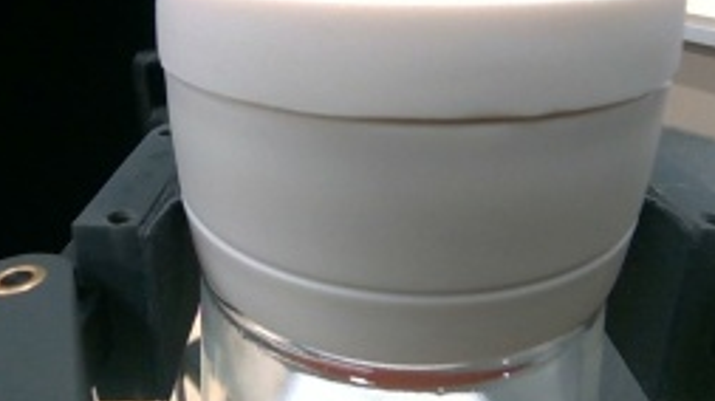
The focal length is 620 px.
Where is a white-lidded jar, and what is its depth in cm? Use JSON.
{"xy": [419, 69], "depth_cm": 5.6}
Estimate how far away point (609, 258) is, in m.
0.075
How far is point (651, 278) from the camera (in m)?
0.082
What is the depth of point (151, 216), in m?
0.078
